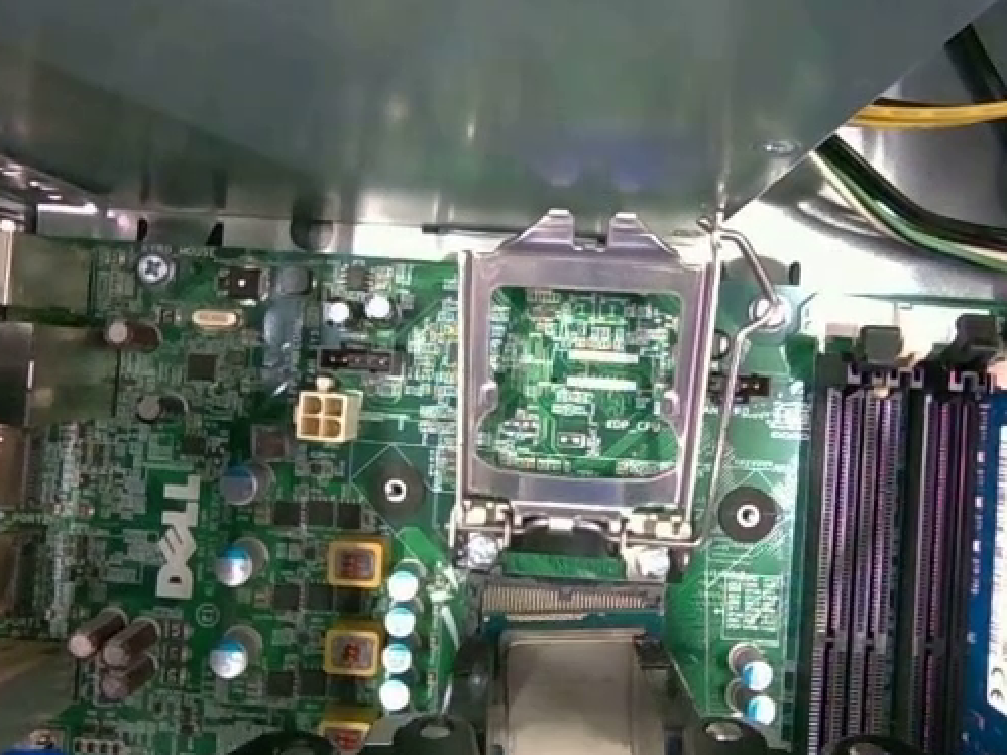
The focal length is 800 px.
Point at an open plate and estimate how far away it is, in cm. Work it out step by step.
Location: (584, 495)
Edge pixels: (462, 364), (704, 366)
Apparent size = sqrt((704 - 462)**2 + (366 - 364)**2) = 242 px
Actual size ~ 4.7 cm
Distance = focal length * actual size / apparent size = 800 * 4.7 / 242 = 15.5 cm
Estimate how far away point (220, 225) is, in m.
0.18
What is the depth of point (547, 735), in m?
0.16
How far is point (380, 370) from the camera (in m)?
0.17
